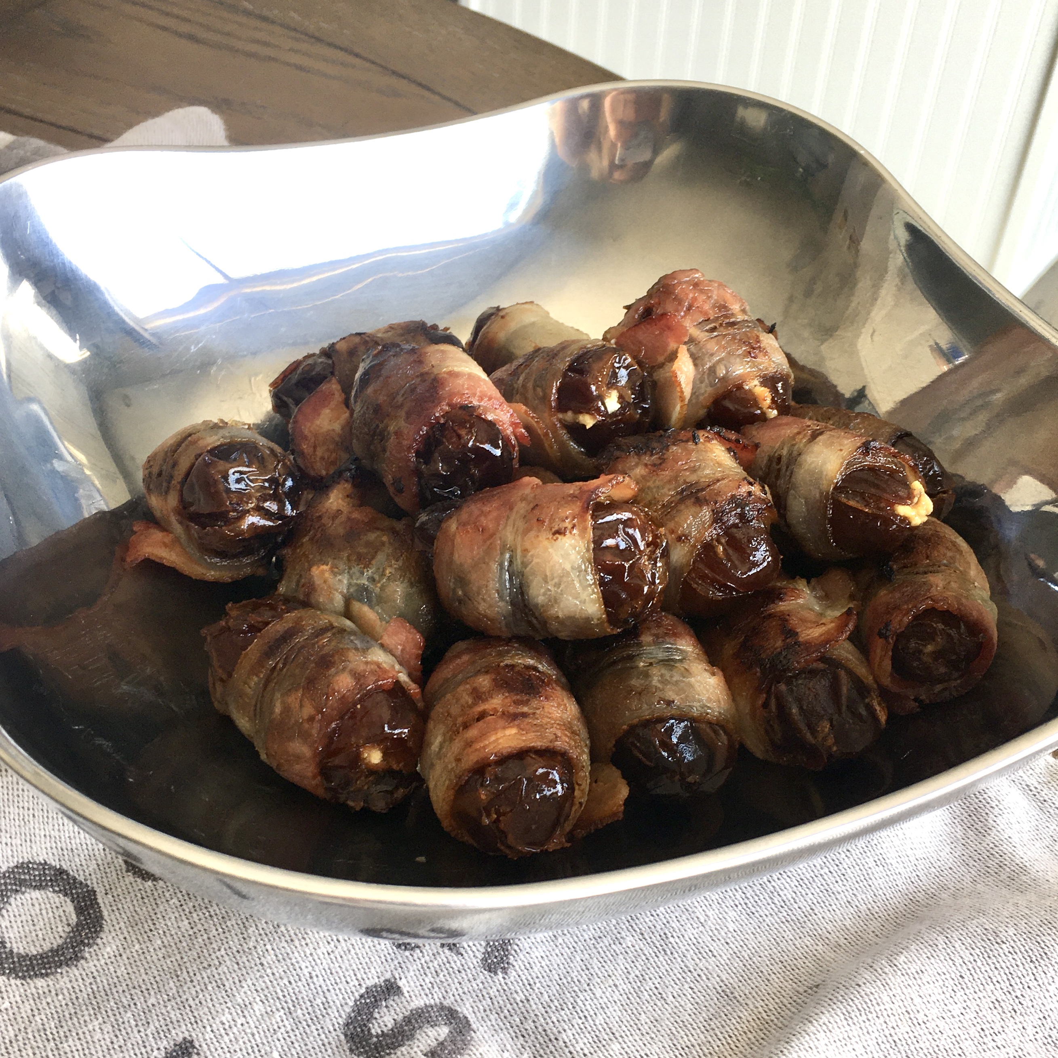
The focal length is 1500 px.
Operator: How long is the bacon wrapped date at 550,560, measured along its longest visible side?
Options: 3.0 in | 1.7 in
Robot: 1.7 in
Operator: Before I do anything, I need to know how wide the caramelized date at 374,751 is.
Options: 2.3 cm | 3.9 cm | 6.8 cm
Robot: 2.3 cm
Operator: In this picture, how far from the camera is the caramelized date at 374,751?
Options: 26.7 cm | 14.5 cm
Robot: 26.7 cm
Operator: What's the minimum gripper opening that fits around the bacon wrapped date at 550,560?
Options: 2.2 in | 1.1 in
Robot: 1.1 in
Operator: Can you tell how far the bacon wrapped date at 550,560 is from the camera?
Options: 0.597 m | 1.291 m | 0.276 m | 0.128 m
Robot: 0.276 m
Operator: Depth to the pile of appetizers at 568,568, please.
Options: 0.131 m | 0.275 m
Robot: 0.275 m
